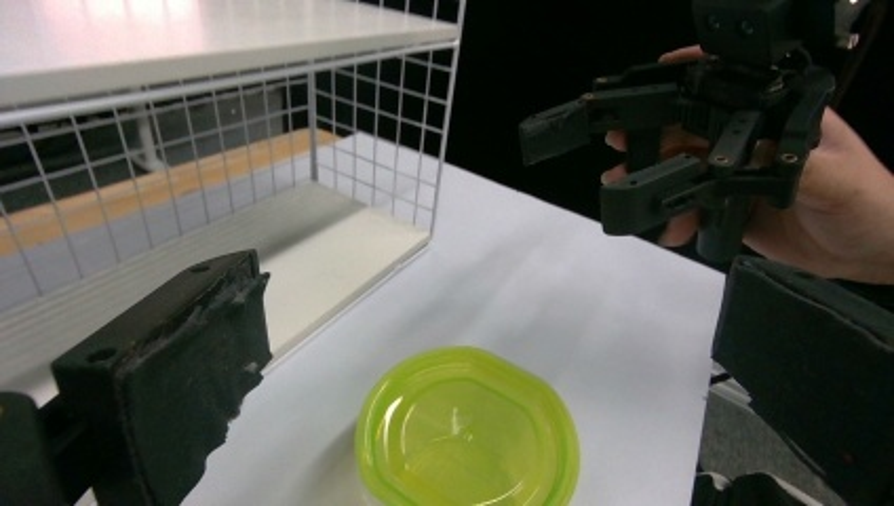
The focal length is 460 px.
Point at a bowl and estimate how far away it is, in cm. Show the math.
Pixel: (469, 433)
Edge pixels: (357, 425), (574, 425)
Span in the image = 574 − 357 = 217 px
Actual span ≈ 10.6 cm
Distance = focal length × actual span ÷ span in the image = 460 × 10.6 ÷ 217 = 22.5 cm
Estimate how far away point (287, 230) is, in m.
0.41
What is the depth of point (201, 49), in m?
0.18
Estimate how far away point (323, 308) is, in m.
0.34
